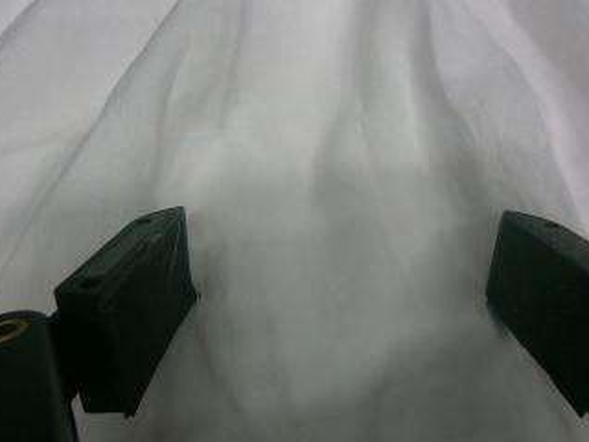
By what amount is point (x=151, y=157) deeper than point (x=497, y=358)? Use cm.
Approximately 4.3 cm.
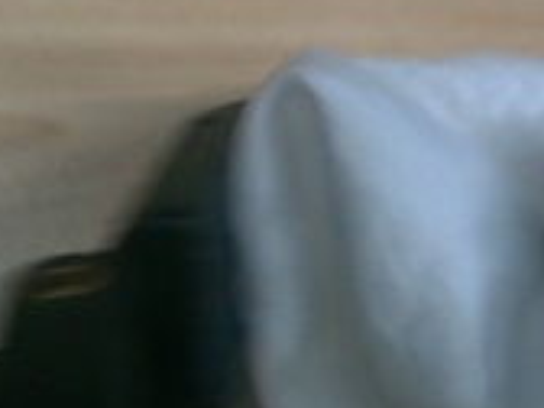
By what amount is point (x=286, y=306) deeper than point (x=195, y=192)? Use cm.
Approximately 2.1 cm.
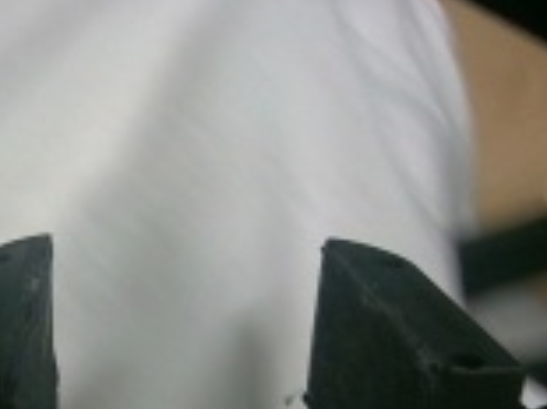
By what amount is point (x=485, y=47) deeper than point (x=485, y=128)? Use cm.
Approximately 6.3 cm.
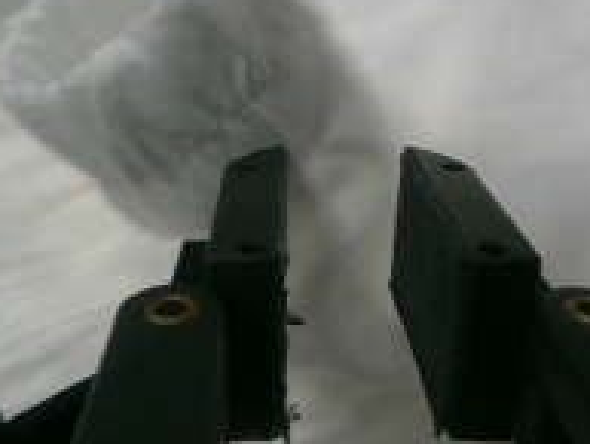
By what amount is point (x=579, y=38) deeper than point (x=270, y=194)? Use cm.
Approximately 10.6 cm.
